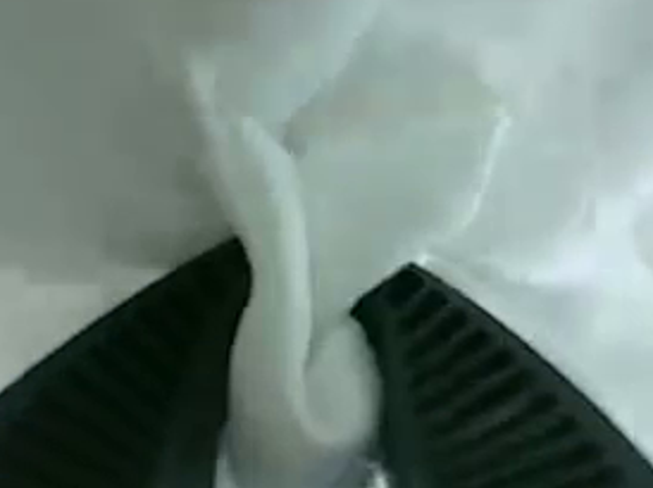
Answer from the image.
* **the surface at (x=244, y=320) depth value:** 12 centimeters
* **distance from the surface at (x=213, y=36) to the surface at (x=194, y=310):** 3 centimeters
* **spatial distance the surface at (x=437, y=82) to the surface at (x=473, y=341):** 3 centimeters
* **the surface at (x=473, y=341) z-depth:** 11 centimeters
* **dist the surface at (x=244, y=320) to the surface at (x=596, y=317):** 5 centimeters
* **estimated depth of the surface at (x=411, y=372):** 11 centimeters
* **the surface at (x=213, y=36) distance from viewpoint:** 12 centimeters
